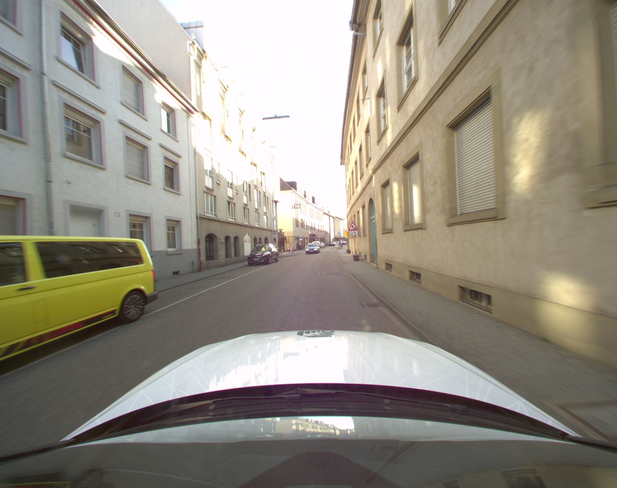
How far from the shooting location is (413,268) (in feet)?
24.3

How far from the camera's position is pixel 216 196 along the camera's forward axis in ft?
55.4

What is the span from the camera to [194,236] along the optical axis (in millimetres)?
13952

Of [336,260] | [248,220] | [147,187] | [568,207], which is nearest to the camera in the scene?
[568,207]

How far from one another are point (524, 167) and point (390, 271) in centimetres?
701

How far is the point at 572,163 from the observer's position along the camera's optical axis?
275 cm

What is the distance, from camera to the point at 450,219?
5216 millimetres

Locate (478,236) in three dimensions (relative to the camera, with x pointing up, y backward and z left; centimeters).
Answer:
(11, -440, -315)

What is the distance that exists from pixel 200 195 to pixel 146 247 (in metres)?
9.94

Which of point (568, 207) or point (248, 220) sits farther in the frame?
point (248, 220)

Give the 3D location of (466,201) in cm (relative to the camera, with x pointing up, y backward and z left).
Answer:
(87, -496, -331)

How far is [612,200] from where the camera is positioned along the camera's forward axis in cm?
237

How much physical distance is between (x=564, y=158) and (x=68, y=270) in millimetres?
7350

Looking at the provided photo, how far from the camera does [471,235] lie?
4.60 m

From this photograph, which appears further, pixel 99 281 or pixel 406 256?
pixel 406 256

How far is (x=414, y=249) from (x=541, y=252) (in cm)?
419

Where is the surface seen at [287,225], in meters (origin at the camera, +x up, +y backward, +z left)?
(3.52, -47.47, 5.17)

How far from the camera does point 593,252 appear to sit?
2.58m

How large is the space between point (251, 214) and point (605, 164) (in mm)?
23811

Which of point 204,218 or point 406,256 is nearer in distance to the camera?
point 406,256

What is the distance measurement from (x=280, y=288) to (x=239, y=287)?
168 cm

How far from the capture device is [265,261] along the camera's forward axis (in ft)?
60.8

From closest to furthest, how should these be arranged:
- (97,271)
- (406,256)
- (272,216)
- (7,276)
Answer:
(7,276) < (97,271) < (406,256) < (272,216)
